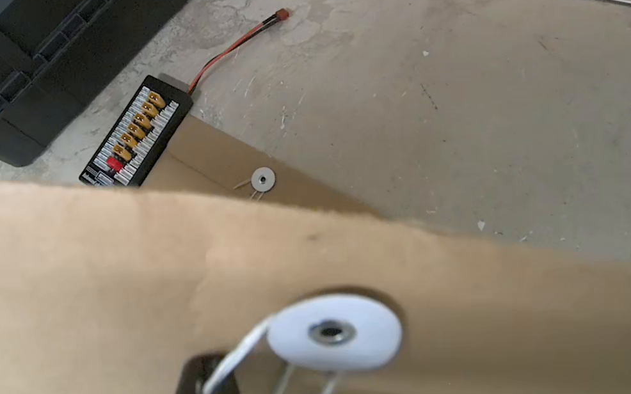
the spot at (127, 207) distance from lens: 6.1 cm
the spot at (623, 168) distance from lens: 41.1 cm
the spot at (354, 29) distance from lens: 48.0 cm
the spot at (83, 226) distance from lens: 6.2 cm
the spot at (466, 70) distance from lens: 45.1 cm
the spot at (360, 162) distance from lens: 43.3 cm
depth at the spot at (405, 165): 42.9 cm
